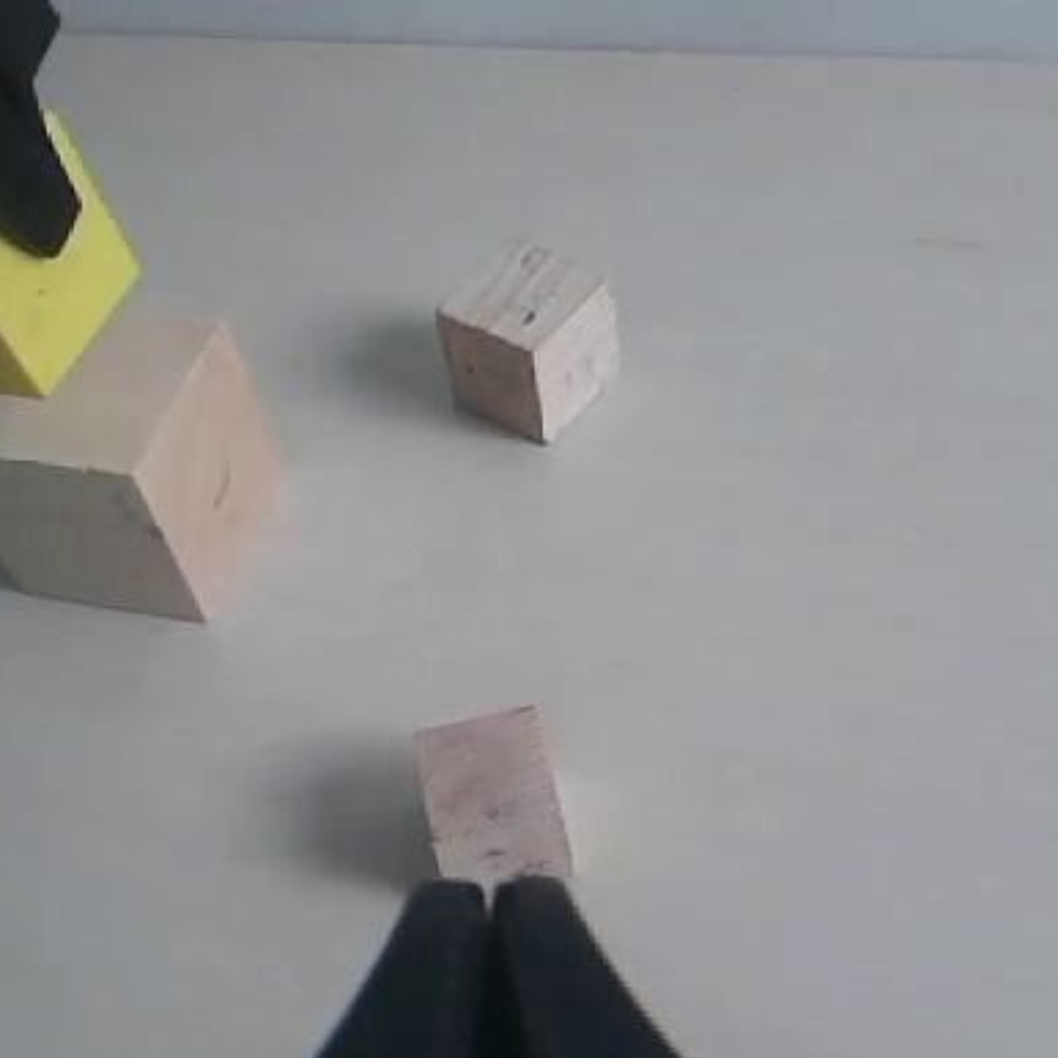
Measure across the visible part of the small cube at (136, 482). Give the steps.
Actual size ≈ 11.0 cm
Endpoints: (0, 557), (262, 414)
Size in the image = √((262 − 0)² + (557 − 414)²) = 298 px
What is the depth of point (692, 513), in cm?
49.7
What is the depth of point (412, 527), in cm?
51.4
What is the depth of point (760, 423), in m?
0.521
